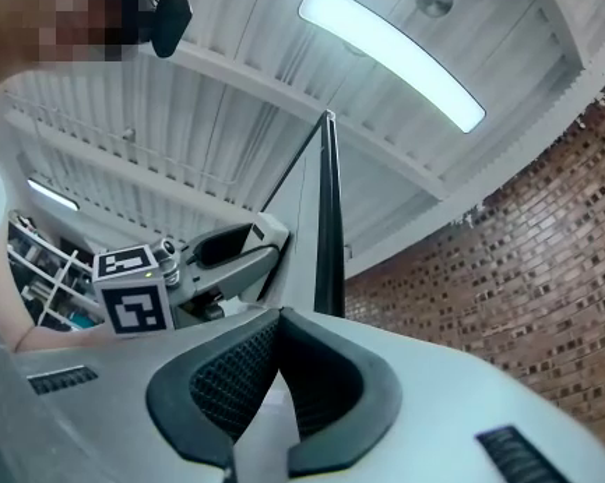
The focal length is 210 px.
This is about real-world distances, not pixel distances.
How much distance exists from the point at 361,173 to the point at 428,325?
152.2 centimetres

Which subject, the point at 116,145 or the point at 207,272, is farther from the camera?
the point at 116,145

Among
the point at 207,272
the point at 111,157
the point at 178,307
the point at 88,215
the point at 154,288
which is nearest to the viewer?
the point at 154,288

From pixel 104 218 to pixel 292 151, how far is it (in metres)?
3.815

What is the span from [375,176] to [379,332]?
2157mm

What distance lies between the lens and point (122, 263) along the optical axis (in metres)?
0.164

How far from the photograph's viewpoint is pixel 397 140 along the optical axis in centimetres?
161.7

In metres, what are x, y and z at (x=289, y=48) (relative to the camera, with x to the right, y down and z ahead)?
(-0.055, -1.281, 1.044)

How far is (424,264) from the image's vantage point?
1.939 meters

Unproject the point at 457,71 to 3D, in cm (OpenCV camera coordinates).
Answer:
(118.5, -115.5, 105.4)

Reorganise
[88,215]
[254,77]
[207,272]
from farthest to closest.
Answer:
[88,215] → [254,77] → [207,272]

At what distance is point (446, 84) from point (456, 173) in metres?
1.227

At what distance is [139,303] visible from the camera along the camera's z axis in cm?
15.6

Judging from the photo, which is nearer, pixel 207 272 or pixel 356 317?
pixel 207 272

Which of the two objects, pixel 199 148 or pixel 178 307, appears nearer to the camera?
pixel 178 307

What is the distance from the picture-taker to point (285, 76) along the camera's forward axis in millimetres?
1219

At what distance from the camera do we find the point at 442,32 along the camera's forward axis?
857mm

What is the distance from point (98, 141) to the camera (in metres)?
1.701

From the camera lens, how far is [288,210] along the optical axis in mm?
329

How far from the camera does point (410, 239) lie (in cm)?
218.5

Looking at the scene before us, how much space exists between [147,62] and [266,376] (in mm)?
2143

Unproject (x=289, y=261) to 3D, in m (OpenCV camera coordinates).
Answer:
(-0.015, 0.024, 0.251)

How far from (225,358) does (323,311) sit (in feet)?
0.301
